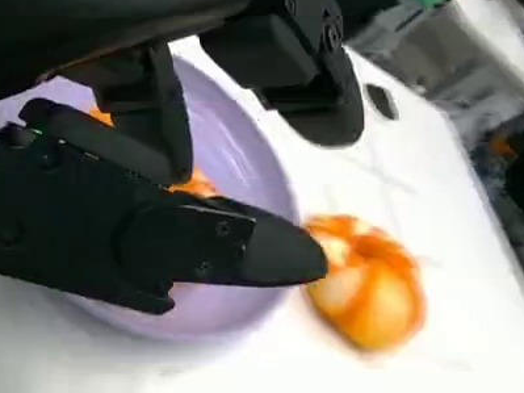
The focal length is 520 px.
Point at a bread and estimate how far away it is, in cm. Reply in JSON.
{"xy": [371, 284], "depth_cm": 34.1}
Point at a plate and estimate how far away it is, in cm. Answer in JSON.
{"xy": [238, 171], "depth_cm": 36.9}
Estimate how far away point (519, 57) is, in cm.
128.6
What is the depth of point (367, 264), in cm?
35.1
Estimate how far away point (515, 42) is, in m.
1.378
